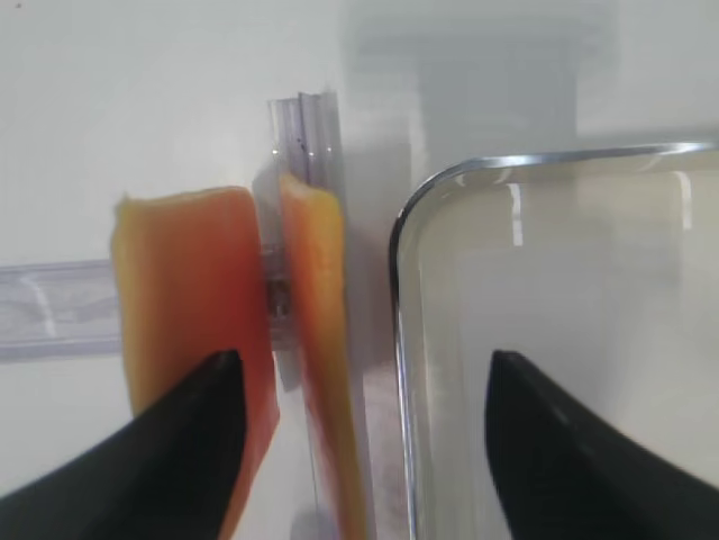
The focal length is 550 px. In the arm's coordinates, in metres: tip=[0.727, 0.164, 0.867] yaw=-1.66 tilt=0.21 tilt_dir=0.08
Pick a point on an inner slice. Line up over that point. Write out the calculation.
Inner slice: pixel (320, 339)
Going straight down, the gripper lands at: (365, 372)
Offset right in the image: about -0.008 m
Offset up in the image: about 0.012 m
Image right, in the arm's axes = (cos(yaw), sin(yaw)) = (cos(-1.66), sin(-1.66)) = (-0.089, -0.996)
Image up, in the arm's axes = (-sin(yaw), cos(yaw)) = (0.996, -0.089)
Move = offset right * image right + offset up * image up = -0.008 * (-0.089, -0.996) + 0.012 * (0.996, -0.089) = (0.013, 0.007) m
Goal = tip + move = (0.727, 0.164) + (0.013, 0.007) = (0.740, 0.171) m
Distance to move = sqrt(0.013^2 + 0.007^2) = 0.015 m
Lined up to begin with (within 0.02 m)? 0.015 < 0.02, so yes
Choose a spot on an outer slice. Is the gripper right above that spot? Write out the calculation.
Outer slice: pixel (185, 293)
Going straight down, the gripper lands at: (365, 372)
Offset right in the image: about -0.037 m
Offset up in the image: about 0.019 m
Image right, in the arm's axes = (cos(yaw), sin(yaw)) = (cos(-1.66), sin(-1.66)) = (-0.089, -0.996)
Image up, in the arm's axes = (-sin(yaw), cos(yaw)) = (0.996, -0.089)
Move = offset right * image right + offset up * image up = -0.037 * (-0.089, -0.996) + 0.019 * (0.996, -0.089) = (0.022, 0.035) m
Goal = tip + move = (0.727, 0.164) + (0.022, 0.035) = (0.749, 0.199) m
Distance to move = sqrt(0.022^2 + 0.035^2) = 0.041 m
Lined up (within 0.02 m)? 0.041 >= 0.02, so no
